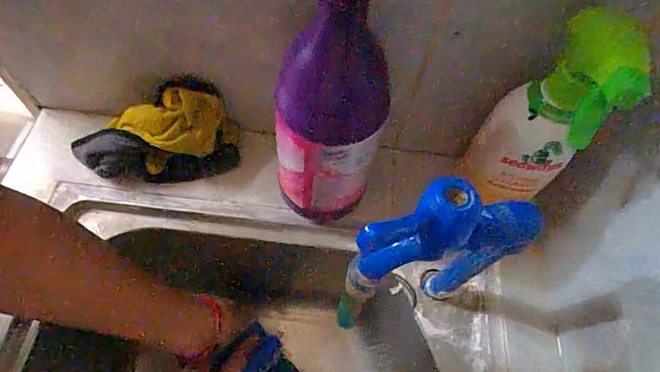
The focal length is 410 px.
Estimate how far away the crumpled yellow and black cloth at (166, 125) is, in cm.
41.3
